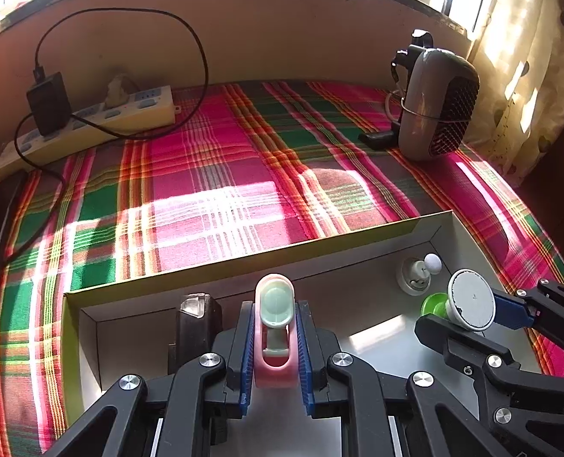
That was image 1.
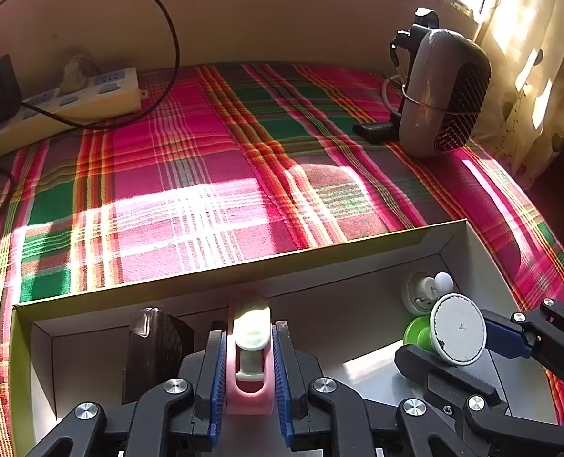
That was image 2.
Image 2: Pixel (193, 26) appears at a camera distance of 0.30 m.
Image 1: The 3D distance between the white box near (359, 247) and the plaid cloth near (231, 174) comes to 0.12 m.
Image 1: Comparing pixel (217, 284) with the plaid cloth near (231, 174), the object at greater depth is the plaid cloth near (231, 174).
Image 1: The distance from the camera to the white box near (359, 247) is 0.15 m.
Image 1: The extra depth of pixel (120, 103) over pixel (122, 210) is 0.07 m.
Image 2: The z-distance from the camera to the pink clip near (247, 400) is 0.09 m.
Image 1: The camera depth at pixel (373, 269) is 0.16 m.
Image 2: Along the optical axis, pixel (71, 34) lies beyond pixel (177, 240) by 0.07 m.
